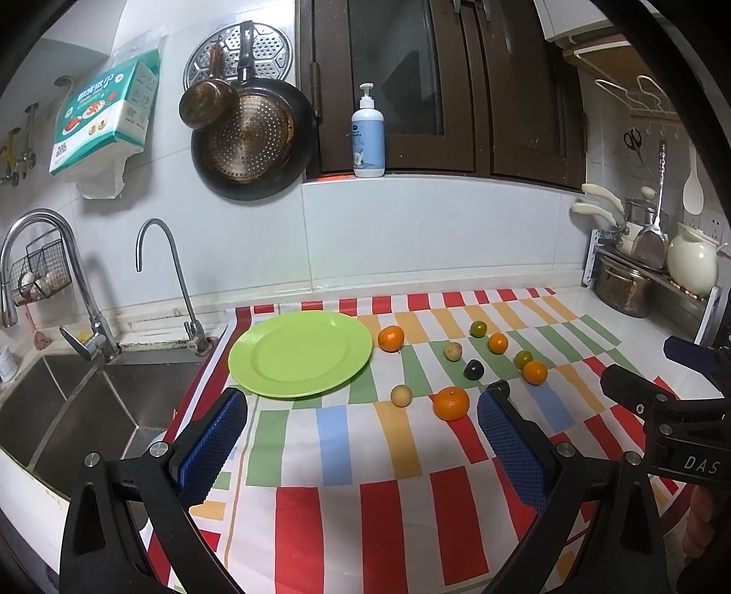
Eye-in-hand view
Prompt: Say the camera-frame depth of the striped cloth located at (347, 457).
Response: around 0.256 meters

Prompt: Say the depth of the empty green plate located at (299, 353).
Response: around 0.417 meters

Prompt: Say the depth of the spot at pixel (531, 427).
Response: around 0.075 meters

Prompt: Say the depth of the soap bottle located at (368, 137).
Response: around 0.428 meters

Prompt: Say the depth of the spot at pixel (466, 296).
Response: around 0.552 meters

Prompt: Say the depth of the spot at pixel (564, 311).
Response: around 0.486 meters

